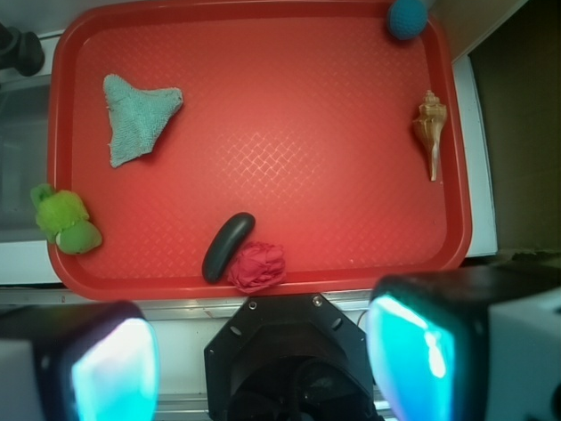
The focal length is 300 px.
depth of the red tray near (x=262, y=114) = 30.8 cm.
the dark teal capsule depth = 27.1 cm.
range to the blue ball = 29.3 cm.
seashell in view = True.
